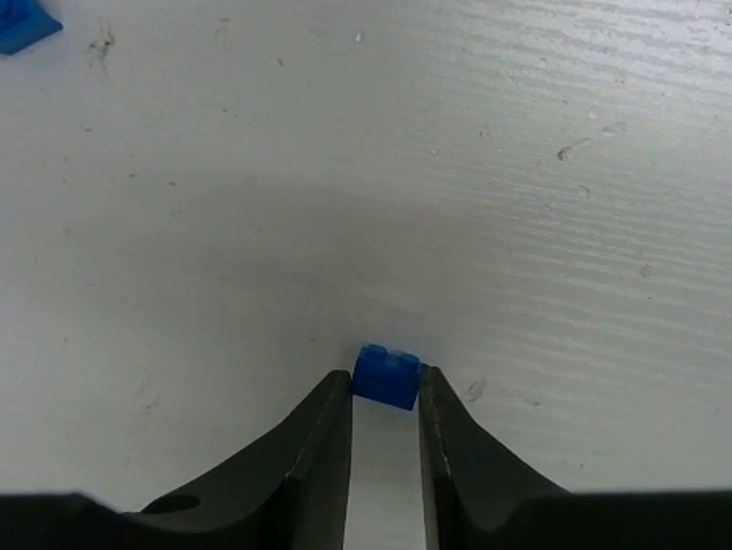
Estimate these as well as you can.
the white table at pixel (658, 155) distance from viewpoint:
13.6 cm
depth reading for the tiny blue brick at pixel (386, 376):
14.7 cm
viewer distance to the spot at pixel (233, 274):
15.7 cm
